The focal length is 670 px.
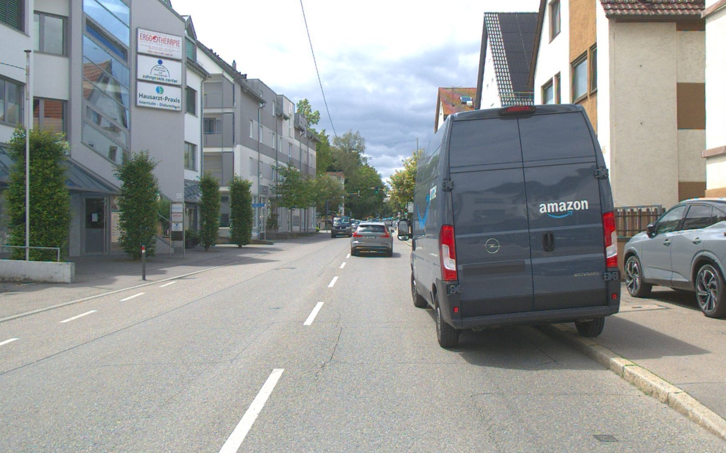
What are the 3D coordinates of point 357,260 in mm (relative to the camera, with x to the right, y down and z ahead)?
(-219, 1312, 27293)

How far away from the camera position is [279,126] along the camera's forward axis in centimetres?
6425

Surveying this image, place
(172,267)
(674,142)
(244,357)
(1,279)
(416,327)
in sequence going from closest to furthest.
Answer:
1. (244,357)
2. (416,327)
3. (1,279)
4. (674,142)
5. (172,267)

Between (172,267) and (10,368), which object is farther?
(172,267)

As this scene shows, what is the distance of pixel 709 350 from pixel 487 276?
2.50 metres

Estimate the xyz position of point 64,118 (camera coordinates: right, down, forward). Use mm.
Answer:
(-12006, -4168, 27473)

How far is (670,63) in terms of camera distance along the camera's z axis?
790 inches

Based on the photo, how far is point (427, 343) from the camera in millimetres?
8632

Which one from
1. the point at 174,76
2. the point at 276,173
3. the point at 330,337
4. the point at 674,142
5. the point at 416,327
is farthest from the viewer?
the point at 276,173

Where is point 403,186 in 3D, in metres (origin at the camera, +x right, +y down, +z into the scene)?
(4.55, -4.21, 75.16)

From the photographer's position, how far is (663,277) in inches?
422

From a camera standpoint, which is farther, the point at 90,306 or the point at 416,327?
the point at 90,306

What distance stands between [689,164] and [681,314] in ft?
40.0

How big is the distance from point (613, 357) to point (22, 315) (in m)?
9.90

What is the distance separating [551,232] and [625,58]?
1481cm

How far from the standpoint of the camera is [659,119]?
65.9ft

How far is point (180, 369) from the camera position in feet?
23.8

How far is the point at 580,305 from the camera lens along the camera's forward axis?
24.4 feet

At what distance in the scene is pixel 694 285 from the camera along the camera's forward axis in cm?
998

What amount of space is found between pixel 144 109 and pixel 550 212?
81.0ft

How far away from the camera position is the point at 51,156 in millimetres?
19088

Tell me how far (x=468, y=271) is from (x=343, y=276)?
1238 cm

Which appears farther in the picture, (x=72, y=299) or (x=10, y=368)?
(x=72, y=299)
